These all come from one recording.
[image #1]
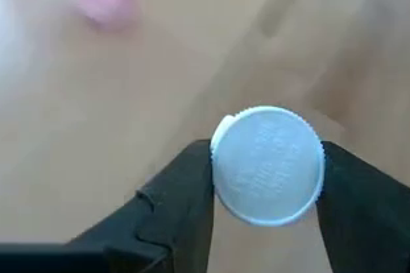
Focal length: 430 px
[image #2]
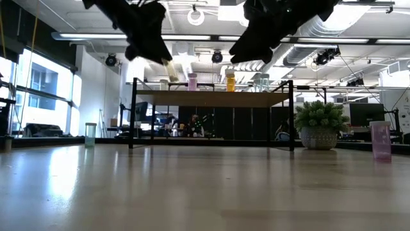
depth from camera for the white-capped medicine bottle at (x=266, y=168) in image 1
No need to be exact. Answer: roughly 9 centimeters
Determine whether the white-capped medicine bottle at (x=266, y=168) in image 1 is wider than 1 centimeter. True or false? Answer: true
